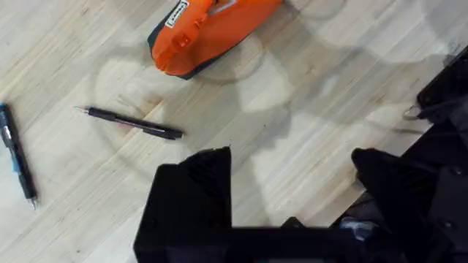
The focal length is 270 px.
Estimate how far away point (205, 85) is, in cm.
39.1
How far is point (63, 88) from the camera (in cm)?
35.4
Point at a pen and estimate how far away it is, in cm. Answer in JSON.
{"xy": [133, 123], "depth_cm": 37.4}
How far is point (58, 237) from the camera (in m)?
0.387
